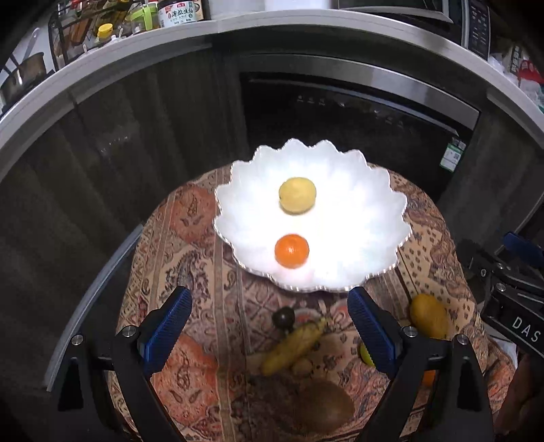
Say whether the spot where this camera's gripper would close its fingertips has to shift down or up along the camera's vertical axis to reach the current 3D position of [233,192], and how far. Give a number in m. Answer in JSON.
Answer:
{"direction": "up", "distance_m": 0.095}

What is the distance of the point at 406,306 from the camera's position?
23.7 centimetres

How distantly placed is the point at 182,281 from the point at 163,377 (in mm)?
148

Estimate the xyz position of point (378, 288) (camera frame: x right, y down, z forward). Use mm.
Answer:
(156, 82, 262)

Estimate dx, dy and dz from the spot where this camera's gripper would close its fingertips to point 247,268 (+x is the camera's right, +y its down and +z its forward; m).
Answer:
(-0.024, 0.007, 0.096)

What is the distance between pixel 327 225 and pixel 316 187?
82mm

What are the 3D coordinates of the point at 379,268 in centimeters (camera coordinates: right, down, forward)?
(13.3, 4.4, 22.4)

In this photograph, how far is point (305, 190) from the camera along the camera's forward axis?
31.3 centimetres

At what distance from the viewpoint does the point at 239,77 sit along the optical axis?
1.475 feet

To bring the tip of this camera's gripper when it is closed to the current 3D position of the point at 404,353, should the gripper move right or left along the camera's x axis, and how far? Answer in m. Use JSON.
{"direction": "right", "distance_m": 0.052}

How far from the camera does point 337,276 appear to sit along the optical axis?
10.55 inches

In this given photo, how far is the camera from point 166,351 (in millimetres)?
73

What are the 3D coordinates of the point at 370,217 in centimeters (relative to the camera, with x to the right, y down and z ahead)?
(16.7, -2.2, 31.4)

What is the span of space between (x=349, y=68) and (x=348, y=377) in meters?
0.537

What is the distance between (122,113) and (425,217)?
61.7cm

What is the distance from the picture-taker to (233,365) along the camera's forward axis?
0.214 meters

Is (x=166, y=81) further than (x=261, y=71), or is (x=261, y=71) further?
(x=261, y=71)

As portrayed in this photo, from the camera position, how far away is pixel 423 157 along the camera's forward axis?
1.221 feet

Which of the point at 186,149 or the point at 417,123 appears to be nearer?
the point at 417,123

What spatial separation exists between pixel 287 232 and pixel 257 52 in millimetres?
444

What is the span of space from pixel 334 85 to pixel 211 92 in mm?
313

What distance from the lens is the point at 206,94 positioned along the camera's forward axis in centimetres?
44.0

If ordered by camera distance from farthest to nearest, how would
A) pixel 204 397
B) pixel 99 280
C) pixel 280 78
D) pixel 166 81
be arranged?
pixel 280 78 → pixel 99 280 → pixel 166 81 → pixel 204 397

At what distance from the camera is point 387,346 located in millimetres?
63

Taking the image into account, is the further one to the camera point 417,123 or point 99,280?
point 99,280

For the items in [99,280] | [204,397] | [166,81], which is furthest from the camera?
[99,280]

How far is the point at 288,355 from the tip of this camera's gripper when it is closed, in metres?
0.127
